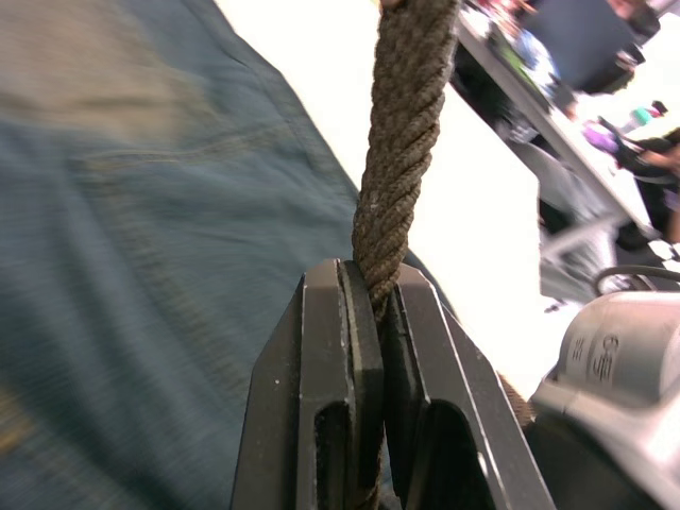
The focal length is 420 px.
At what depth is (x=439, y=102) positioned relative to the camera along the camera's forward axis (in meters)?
0.073

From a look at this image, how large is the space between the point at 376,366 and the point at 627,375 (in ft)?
0.358

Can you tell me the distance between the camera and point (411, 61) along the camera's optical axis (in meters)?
0.072

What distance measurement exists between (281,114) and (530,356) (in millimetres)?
284

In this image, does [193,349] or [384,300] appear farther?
[193,349]

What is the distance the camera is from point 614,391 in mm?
131

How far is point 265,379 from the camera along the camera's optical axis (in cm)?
6.1

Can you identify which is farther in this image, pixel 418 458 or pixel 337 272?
pixel 337 272

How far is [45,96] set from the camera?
0.640ft

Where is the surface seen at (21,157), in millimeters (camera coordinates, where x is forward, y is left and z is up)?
(166, 125, 37)

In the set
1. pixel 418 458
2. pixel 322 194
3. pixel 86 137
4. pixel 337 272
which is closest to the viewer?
pixel 418 458

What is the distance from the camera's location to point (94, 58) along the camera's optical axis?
0.741 feet

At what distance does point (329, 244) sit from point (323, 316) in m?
0.198

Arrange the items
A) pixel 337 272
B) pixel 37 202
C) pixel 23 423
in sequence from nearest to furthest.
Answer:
pixel 337 272
pixel 23 423
pixel 37 202

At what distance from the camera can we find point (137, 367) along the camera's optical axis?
15.8 centimetres

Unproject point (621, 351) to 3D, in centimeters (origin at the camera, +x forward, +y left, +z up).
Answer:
(13.5, -9.2, -3.2)

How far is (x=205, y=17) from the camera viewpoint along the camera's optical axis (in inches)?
12.04

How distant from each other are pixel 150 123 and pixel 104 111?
0.022 m

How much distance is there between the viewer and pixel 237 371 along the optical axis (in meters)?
0.186

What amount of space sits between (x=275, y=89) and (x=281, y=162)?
0.068 meters

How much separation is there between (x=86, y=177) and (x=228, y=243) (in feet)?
0.229

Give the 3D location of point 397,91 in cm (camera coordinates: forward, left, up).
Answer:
(7.3, -1.1, 2.8)

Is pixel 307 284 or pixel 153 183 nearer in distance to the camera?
pixel 307 284
